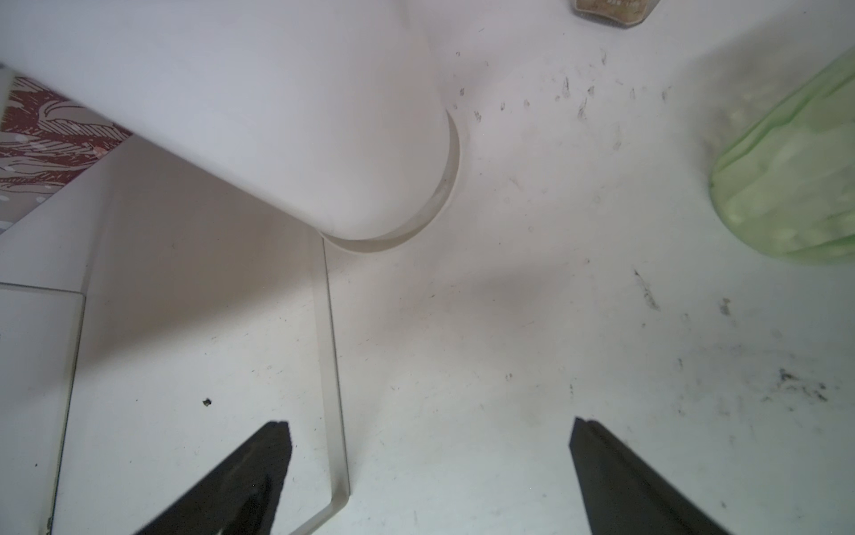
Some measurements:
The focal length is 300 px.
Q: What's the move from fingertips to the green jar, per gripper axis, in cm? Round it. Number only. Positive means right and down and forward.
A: +15, -6, +6
